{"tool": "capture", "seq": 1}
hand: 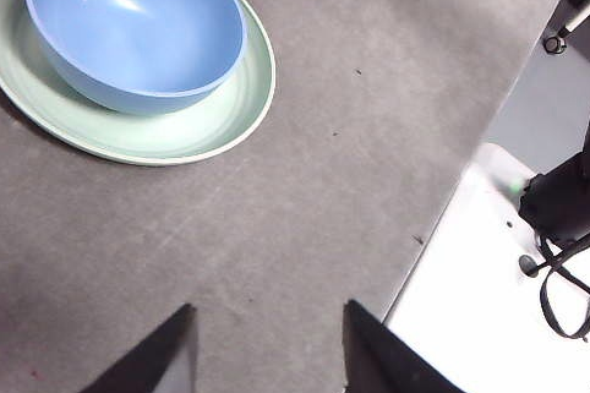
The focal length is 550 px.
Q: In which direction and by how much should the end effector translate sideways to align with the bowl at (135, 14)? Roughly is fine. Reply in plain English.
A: 10 centimeters left to line up with the bowl at (135, 14).
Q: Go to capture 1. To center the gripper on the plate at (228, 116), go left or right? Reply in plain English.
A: My answer: left.
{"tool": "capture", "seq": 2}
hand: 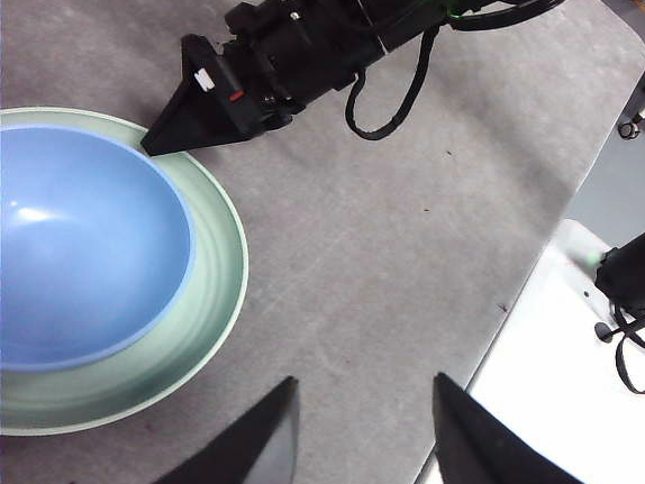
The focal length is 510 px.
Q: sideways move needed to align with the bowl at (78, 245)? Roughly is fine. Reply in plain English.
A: Estimate: 18 centimeters left.
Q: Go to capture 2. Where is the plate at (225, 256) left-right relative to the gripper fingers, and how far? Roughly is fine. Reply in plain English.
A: Around 9 centimeters left.
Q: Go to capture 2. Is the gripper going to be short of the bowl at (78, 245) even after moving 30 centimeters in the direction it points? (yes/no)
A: no
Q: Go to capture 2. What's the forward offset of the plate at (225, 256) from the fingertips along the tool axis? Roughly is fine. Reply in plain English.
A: 21 centimeters forward.
